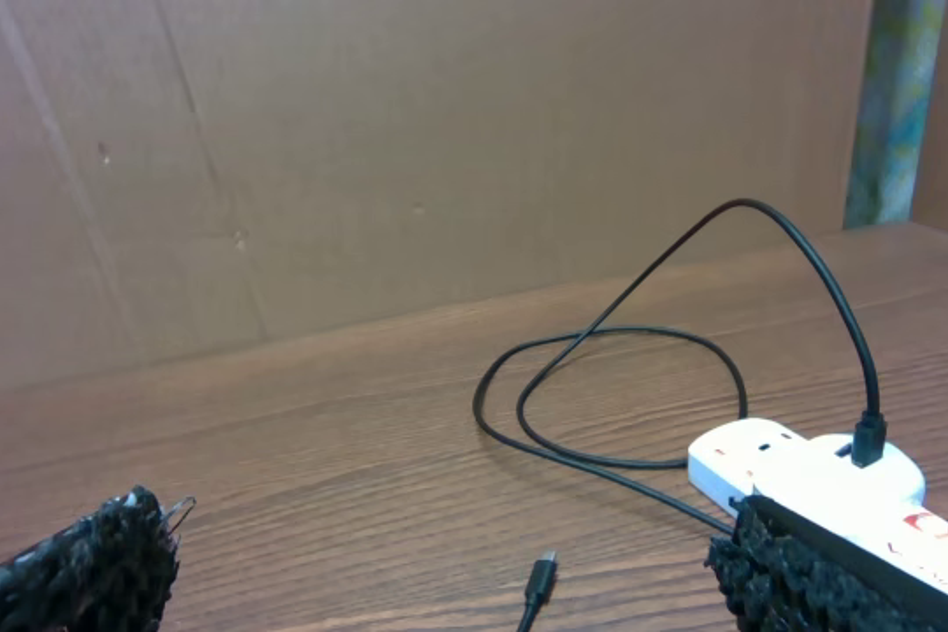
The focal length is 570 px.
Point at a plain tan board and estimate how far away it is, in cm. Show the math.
Position in the image: (473, 150)
Opposite edges: (220, 168), (847, 168)
Size in the image = 847 - 220 = 627 px
True size ≈ 66.8 cm
Depth = focal length × true size / size in the image = 570 × 66.8 / 627 = 60.7 cm
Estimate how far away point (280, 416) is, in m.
0.490
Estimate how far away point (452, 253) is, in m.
0.622
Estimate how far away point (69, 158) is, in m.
0.555
